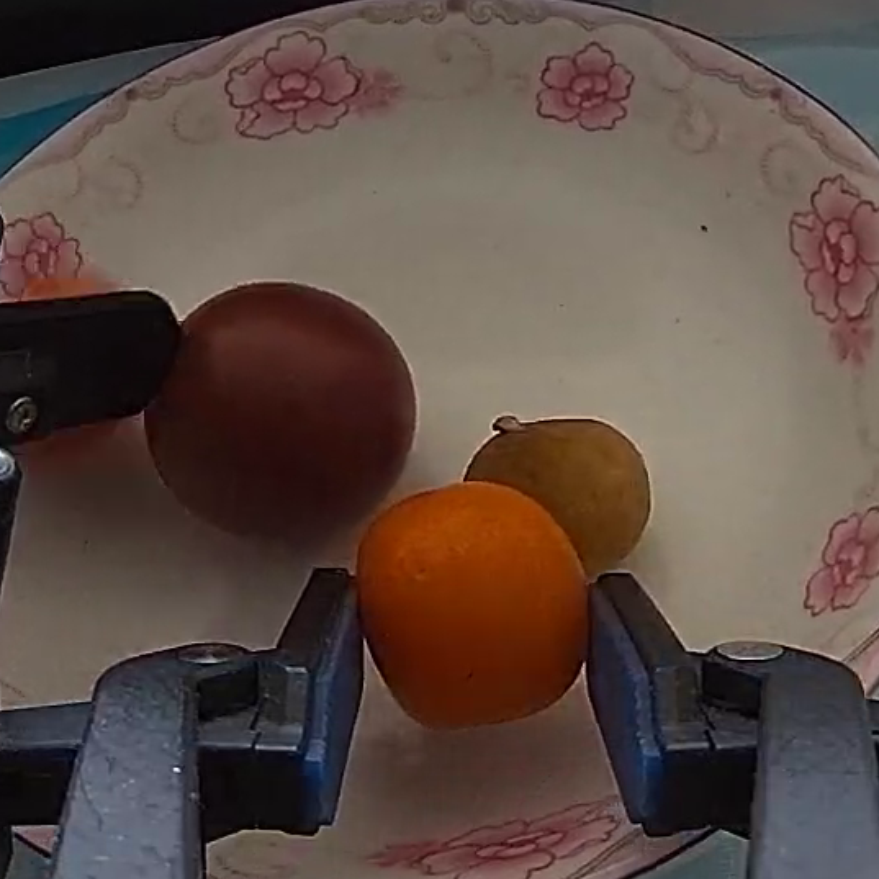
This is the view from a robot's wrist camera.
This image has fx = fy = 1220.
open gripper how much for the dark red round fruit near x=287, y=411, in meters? 0.036 m
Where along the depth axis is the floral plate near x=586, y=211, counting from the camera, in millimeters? 234 mm
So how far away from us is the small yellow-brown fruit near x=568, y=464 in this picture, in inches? 6.9 in
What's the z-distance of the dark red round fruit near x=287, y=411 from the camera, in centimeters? 16.7 cm
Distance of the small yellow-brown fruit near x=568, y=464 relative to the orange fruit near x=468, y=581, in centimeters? 4.5 cm
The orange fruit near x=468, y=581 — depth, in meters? 0.134 m
